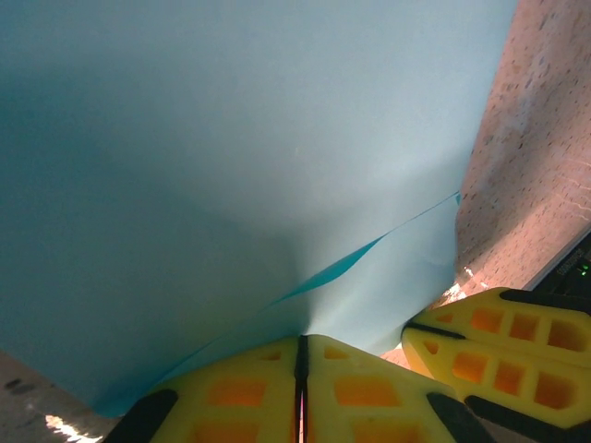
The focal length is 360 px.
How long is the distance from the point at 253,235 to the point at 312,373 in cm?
3.0

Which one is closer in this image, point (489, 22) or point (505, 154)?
point (489, 22)

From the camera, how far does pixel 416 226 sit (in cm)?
10.1

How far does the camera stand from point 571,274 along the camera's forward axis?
1.140ft

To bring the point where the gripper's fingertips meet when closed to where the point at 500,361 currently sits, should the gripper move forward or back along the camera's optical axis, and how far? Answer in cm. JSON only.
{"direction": "forward", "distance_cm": 2.2}

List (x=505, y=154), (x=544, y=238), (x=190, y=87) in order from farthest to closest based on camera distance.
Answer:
(x=544, y=238)
(x=505, y=154)
(x=190, y=87)

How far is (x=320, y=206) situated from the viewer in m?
0.07

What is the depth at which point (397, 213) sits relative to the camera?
0.296 ft

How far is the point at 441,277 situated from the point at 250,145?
0.11 metres

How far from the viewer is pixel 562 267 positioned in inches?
13.73

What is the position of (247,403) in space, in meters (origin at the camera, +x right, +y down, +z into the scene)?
(-0.009, 0.035, 0.068)

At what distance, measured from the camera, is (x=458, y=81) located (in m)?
0.08

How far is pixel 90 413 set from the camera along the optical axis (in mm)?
61

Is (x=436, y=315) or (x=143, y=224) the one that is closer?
(x=143, y=224)

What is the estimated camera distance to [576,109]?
0.457ft

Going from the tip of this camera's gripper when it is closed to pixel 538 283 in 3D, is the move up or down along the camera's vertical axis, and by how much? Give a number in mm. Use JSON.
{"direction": "down", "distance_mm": 24}

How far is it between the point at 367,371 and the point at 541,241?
221 millimetres

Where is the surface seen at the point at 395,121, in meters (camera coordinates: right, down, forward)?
(0.020, -0.020, 0.072)

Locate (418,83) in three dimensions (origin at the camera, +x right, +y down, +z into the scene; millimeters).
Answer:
(24, -27, 70)

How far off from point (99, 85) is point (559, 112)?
150 millimetres

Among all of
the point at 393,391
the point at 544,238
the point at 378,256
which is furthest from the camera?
the point at 544,238

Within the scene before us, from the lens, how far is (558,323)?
11.8 centimetres

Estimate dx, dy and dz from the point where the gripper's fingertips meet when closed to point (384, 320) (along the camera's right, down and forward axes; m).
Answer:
(0.029, 0.000, 0.030)

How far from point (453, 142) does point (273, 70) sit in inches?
2.36

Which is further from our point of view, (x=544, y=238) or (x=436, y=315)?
(x=544, y=238)

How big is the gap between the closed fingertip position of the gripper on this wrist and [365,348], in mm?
41
